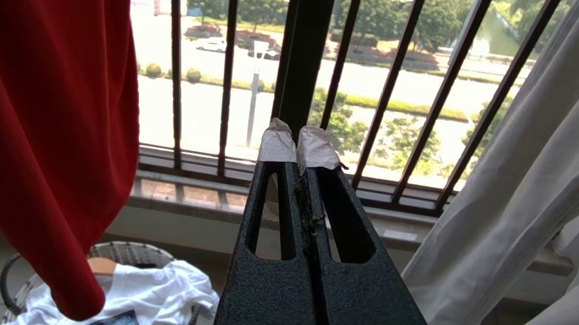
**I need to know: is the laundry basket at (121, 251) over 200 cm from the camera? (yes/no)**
no

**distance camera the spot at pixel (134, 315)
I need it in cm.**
75.8 cm

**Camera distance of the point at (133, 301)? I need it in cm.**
76.8 cm

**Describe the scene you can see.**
Your black gripper, with pale wrapping on its fingertips, points toward a barred window overlooking a sunlit road with trees and bushes. Red fabric hangs on the left above a basket holding white clothing, and a pale curtain hangs on the right.

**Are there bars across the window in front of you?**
Yes, dark vertical bars.

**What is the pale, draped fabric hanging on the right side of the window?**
A curtain.

